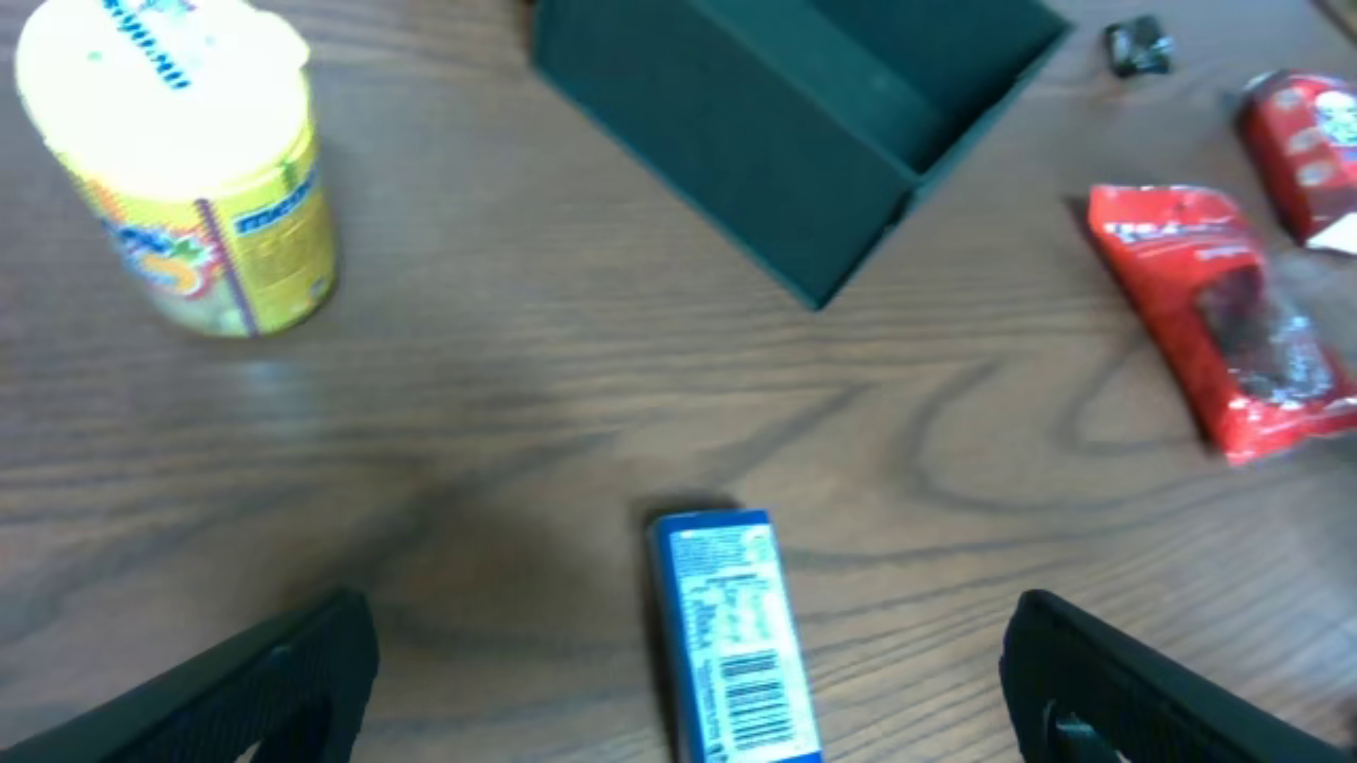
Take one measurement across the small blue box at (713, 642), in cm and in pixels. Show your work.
Actual size ≈ 3.9 cm
Endpoints: (668, 649), (794, 631)
Size in pixels = √((794 - 668)² + (649 - 631)²) = 127 px
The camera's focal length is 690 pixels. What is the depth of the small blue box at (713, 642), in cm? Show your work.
Distance from the camera = focal length × actual size / size in pixels = 690 × 3.9 / 127 = 21.2 cm
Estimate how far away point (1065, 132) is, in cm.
45.1
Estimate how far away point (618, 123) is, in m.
0.311
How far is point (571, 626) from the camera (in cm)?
21.3
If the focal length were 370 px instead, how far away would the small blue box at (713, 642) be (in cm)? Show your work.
Distance from the camera = focal length × actual size / size in pixels = 370 × 3.9 / 127 = 11.4 cm
